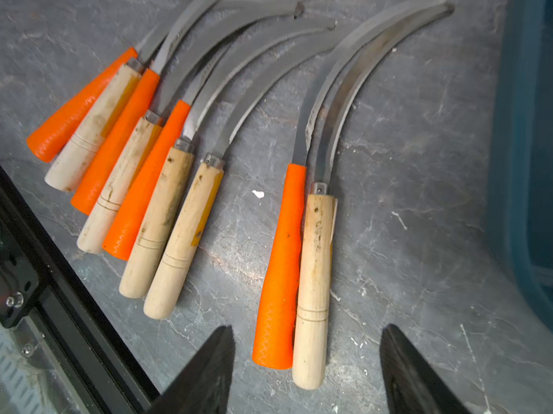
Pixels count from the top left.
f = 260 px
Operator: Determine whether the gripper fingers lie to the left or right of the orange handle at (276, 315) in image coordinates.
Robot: Right
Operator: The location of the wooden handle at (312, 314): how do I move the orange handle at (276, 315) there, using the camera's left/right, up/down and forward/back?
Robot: 0.027 m to the right, then 0.006 m up, then 0.011 m back
